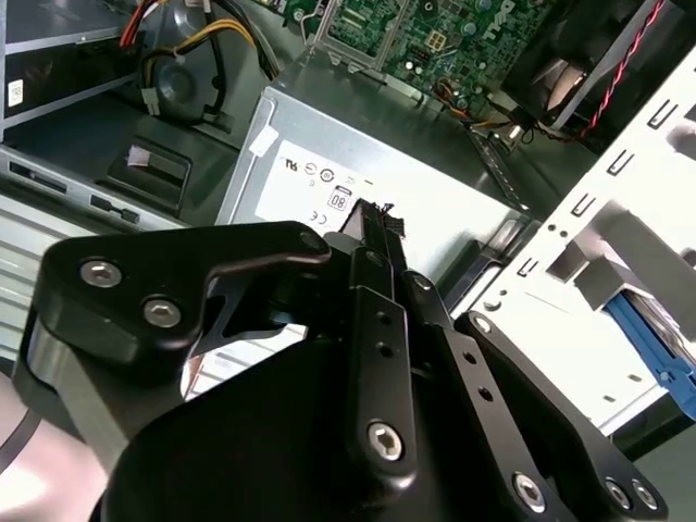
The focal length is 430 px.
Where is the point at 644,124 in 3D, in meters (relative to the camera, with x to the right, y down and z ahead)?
(0.117, -0.053, 0.168)

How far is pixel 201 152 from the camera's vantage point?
0.322m

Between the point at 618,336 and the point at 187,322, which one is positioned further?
the point at 618,336

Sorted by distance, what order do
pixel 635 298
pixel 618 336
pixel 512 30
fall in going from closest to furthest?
pixel 512 30 < pixel 635 298 < pixel 618 336

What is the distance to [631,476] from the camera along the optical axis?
0.082m

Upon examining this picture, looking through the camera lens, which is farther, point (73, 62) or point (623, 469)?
point (73, 62)

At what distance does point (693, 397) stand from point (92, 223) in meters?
0.374

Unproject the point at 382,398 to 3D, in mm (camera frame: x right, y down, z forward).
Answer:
(6, 23, 70)

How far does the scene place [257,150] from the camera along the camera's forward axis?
19.9 cm

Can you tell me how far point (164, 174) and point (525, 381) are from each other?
0.187m

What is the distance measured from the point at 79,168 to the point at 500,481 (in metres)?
0.247

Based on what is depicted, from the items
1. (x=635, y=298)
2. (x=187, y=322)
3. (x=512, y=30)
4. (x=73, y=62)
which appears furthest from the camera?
(x=635, y=298)

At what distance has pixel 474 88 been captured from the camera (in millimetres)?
301

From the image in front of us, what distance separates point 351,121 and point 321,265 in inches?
4.32

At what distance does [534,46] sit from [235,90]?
210 millimetres

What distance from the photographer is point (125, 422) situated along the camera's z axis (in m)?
0.064

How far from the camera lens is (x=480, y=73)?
0.301 m

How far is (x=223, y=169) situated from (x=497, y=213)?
202mm

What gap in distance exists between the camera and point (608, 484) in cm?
7.8

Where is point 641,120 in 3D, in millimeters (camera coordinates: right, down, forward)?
(115, -54, 166)

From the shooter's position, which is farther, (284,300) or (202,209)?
(202,209)

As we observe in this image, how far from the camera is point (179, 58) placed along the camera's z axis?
10.47 inches

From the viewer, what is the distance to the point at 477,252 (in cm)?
21.3
